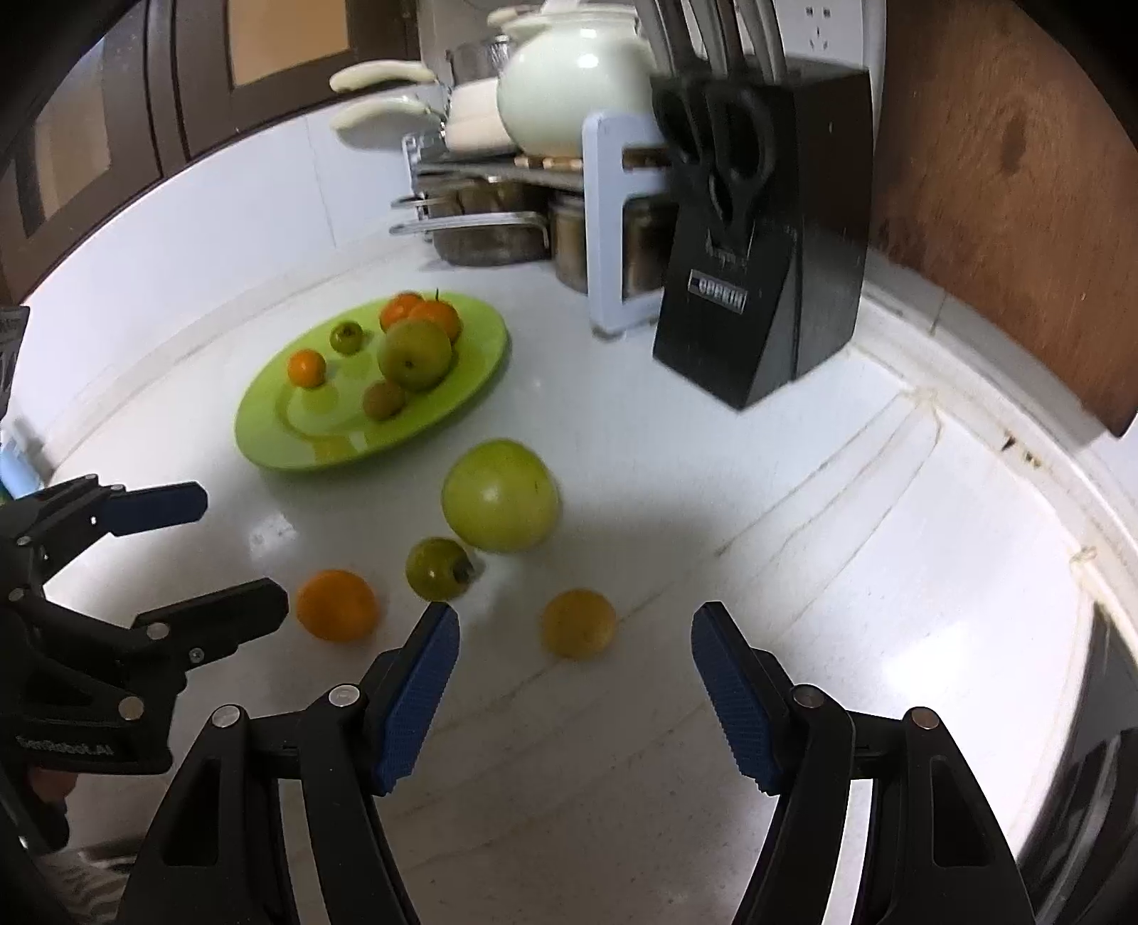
> Which side of the black knife block at (752, 319) is the midpoint between the black knife block at (752, 319) and the small dark green tomato at (440, 570), right or left?
left
> Suppose you trimmed away the left half of the picture. Would most of the bright orange at (338, 608) remain?
no
> In standard image coordinates, where y grows downward, which of the small dark green tomato at (440, 570) or the black knife block at (752, 319) has the larger y value?
the small dark green tomato
> If the image is covered over from the top downward, is the black knife block at (752, 319) hidden before the small dark green tomato at (440, 570)?
yes
> In standard pixel coordinates, does the larger yellow-green fruit at (499, 492) have a smaller x-coordinate than the black knife block at (752, 319)?
yes
